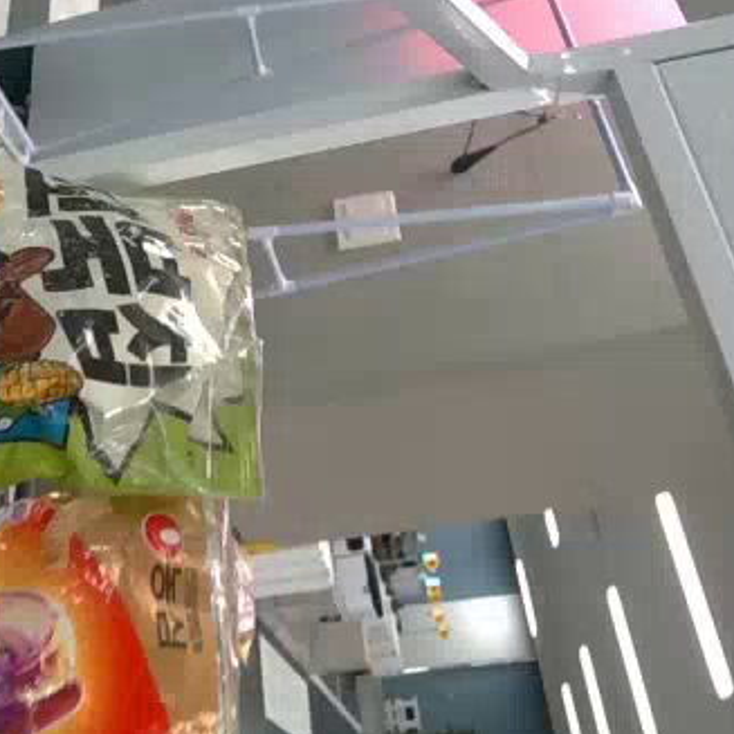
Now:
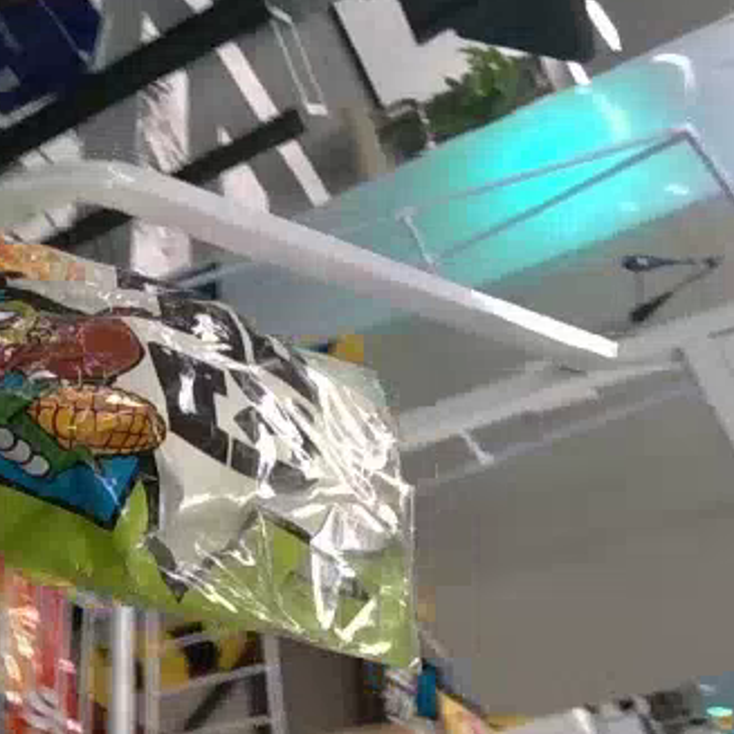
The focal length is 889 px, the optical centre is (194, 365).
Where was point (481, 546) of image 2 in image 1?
[266, 371]
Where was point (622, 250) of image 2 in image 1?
hidden
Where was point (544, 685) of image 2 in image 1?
[297, 514]
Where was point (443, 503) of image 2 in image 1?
hidden
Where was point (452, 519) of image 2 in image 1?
hidden
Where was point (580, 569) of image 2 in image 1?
[356, 404]
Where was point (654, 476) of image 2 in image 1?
[442, 323]
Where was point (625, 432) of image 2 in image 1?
[424, 276]
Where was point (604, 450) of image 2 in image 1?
[402, 291]
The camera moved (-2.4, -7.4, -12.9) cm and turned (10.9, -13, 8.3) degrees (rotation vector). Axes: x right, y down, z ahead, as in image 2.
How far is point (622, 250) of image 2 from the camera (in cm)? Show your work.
Match in image 1: hidden, so can't triangulate
Depth ~ 183.6 cm
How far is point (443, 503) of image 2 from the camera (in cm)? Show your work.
Match in image 1: hidden, so can't triangulate
Depth ~ 173.4 cm
